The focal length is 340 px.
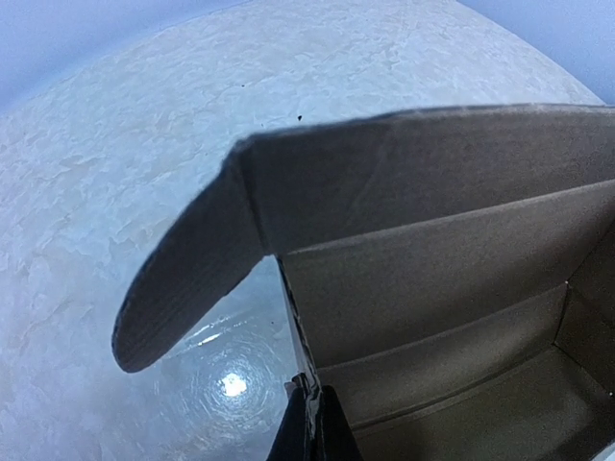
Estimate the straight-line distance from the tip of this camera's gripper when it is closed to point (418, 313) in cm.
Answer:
6.1

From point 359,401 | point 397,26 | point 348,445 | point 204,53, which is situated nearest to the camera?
point 348,445

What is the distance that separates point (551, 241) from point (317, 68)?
0.950 ft

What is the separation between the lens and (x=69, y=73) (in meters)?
0.348

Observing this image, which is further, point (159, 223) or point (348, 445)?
point (159, 223)

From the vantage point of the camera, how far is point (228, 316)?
0.196m

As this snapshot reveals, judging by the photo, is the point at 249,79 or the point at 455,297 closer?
the point at 455,297

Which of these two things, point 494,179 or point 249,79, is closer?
point 494,179

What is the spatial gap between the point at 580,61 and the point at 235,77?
56.2 centimetres

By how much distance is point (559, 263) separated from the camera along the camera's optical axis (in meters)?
0.140

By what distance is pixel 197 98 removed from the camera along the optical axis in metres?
0.302

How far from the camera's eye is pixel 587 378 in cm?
15.3

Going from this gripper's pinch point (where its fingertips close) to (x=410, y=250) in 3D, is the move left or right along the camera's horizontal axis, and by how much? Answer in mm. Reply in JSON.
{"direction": "right", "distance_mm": 30}

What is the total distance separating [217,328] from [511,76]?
44.2 centimetres

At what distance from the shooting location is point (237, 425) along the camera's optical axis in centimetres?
16.3

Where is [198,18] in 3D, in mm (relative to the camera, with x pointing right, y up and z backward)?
(-159, 308, -408)

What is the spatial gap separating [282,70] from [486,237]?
293 mm

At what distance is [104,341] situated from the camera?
7.19 inches

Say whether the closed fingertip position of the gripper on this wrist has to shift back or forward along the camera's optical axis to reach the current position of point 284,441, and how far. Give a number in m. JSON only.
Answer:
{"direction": "back", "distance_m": 0.029}

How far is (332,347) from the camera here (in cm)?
13.7

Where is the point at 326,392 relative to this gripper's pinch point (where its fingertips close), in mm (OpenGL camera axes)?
(4, 7, 8)

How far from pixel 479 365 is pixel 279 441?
148 mm

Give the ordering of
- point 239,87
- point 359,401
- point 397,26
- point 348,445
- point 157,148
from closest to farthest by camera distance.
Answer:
point 348,445
point 359,401
point 157,148
point 239,87
point 397,26

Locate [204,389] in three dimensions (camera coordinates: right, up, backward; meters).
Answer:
(-0.059, -0.090, -0.172)

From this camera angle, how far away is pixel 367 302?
0.117 m

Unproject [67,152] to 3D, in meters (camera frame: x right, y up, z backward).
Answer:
(-0.235, 0.077, -0.268)

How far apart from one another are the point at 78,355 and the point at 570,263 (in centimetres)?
29.9
